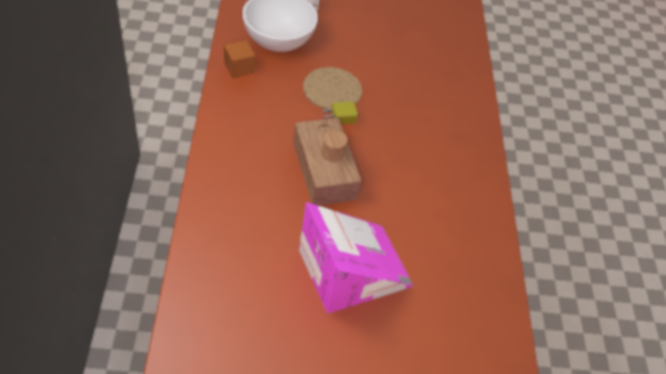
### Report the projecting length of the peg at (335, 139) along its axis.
~3.2 cm

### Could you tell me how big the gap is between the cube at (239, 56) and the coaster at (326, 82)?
~8.5 cm

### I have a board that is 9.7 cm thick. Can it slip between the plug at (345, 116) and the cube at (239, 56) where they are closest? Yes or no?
yes

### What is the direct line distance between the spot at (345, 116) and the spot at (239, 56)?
~20.1 cm

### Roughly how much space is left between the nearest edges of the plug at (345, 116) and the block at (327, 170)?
~2.5 cm

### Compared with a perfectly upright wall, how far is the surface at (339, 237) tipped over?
~49°

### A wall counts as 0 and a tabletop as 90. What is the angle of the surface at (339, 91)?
~90°

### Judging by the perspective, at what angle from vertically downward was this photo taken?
~38°

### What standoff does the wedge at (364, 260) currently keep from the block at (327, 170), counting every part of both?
~5.5 cm

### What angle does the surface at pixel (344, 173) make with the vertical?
~90°

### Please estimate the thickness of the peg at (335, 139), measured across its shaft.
~3.4 cm

